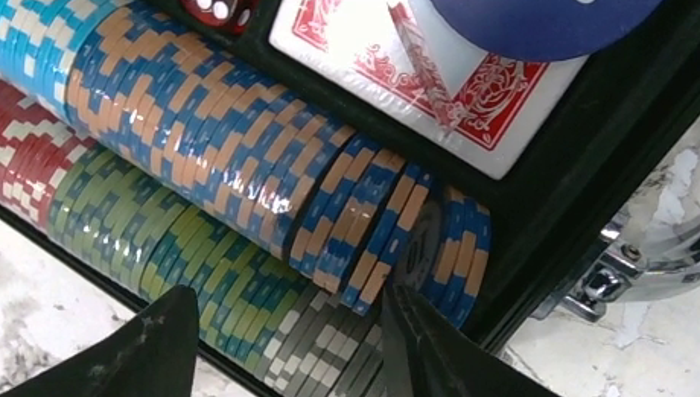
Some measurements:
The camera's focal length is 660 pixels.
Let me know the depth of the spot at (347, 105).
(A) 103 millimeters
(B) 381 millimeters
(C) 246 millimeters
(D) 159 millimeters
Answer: D
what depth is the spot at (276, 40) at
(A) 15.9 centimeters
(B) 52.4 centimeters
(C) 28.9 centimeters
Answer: A
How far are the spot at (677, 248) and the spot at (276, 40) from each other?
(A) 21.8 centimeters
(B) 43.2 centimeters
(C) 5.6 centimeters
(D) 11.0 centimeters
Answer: D
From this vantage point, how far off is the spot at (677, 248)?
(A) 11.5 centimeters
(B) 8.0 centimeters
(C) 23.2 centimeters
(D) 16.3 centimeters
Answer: D
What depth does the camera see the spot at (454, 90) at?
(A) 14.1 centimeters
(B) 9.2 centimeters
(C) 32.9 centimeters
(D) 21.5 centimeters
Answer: A
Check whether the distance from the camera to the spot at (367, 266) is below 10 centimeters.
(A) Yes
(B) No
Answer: B
